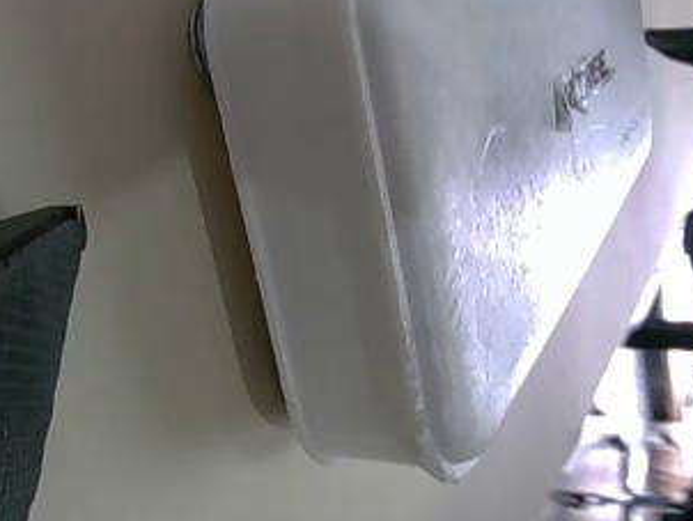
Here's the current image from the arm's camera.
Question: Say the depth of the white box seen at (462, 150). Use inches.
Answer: 4.9

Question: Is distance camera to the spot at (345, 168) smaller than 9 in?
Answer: yep

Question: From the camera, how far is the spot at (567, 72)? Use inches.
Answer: 7.0

